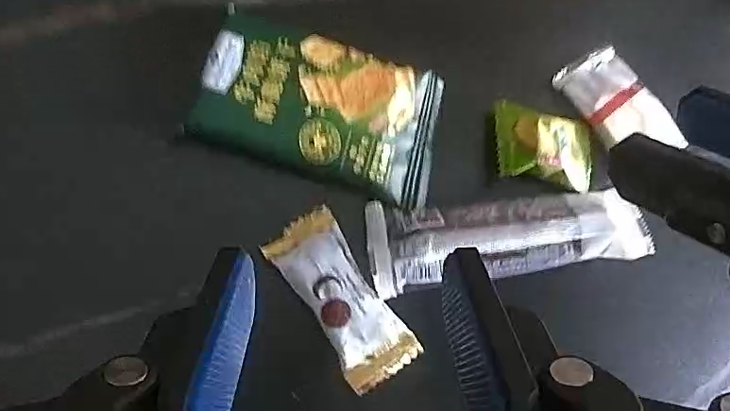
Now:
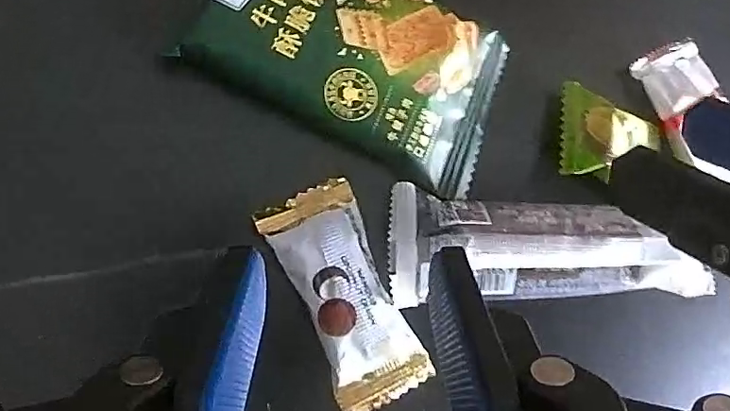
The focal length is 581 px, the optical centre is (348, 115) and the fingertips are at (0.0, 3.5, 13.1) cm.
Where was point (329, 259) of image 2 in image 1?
[322, 269]
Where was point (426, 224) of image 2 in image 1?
[394, 231]
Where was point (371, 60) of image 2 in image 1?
[331, 112]
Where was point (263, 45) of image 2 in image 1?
[246, 115]
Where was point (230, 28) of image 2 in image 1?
[219, 106]
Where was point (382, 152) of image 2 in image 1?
[353, 182]
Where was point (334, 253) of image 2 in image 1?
[326, 264]
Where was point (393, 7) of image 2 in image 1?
[343, 67]
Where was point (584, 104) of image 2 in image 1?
[513, 117]
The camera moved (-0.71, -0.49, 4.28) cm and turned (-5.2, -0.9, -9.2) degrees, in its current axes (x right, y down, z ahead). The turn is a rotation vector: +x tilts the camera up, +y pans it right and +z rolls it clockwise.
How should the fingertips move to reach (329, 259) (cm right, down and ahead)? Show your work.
Same point in image 1: (322, 269)
Lens distortion: small
With the camera's turn undone = (322, 269) rotated by (5.2, 0.9, 9.2) degrees = (312, 209)
Shift in y = 209 - 259 = -50 px
Pixels from centre = 209 - 115 = 94 px
Depth = (focal length * move down - pixels from centre * move ahead) / shift = (581 * (-0.49) - 94 * 4.28) / (-50) = (-284.69 - 402.32) / (-50) = -687.01 / (-50) = 13.7 cm
Right of the camera = (x - centre x) * depth / focal length = (329 - 348) * 13.7 / 581 = -0.4 cm
Down from the camera = (y - centre y) * depth / focal length = (259 - 115) * 13.7 / 581 = 3.4 cm
From the fingertips = (right, down, depth) - fingertips = (-0.4, 3.4, 13.7) - (0.0, 3.5, 13.1) = (-0.4, -0.1, 0.6) cm
Would the fingertips close on that exact spot? maybe
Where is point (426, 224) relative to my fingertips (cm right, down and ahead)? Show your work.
Same point in image 1: (394, 231)
Lens distortion: small
With the camera's turn undone = (394, 231) rotated by (5.2, 0.9, 9.2) degrees = (388, 184)
Shift in y = 184 - 224 = -40 px
Pixels from centre = 184 - 115 = 69 px
Depth = (focal length * move down - pixels from centre * move ahead) / shift = (581 * (-0.49) - 69 * 4.28) / (-40) = (-284.69 - 295.32) / (-40) = -580.01 / (-40) = 14.5 cm
Right of the camera = (x - centre x) * depth / focal length = (426 - 348) * 14.5 / 581 = 1.9 cm
Down from the camera = (y - centre y) * depth / focal length = (224 - 115) * 14.5 / 581 = 2.7 cm
From the fingertips = (right, down, depth) - fingertips = (1.9, 2.7, 14.5) - (0.0, 3.5, 13.1) = (1.9, -0.8, 1.4) cm
Would the fingertips close on that exact spot? no
